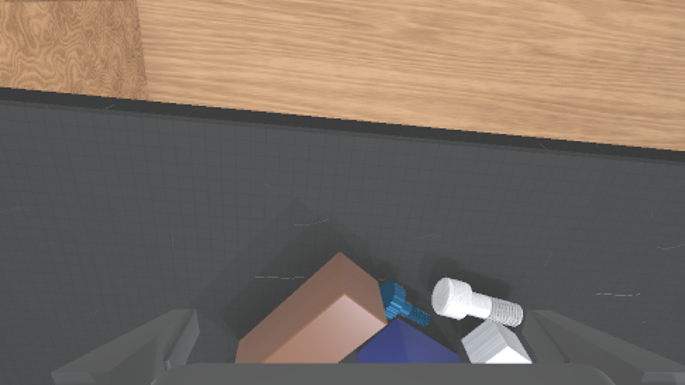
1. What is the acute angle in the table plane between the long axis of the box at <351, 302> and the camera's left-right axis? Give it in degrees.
45 degrees
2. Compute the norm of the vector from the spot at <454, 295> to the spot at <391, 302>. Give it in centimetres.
4 cm
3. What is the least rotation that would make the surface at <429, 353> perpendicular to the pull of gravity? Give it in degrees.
90 degrees
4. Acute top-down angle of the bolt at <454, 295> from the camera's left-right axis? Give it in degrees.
21 degrees
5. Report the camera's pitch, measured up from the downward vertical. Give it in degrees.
25 degrees
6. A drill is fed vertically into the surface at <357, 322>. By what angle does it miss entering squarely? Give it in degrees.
0 degrees
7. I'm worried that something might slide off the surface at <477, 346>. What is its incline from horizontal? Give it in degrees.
90 degrees
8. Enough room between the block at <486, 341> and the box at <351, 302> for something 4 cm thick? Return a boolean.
True
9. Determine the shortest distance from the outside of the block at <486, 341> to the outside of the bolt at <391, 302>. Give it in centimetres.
5 cm
